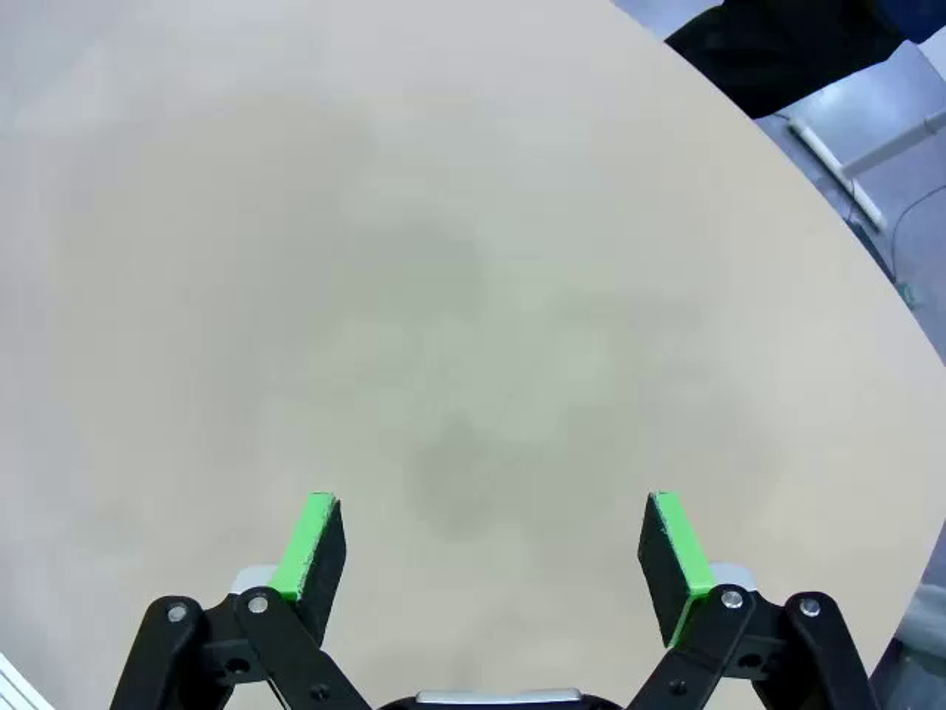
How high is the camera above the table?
262 mm

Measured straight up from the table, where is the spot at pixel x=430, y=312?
0 mm

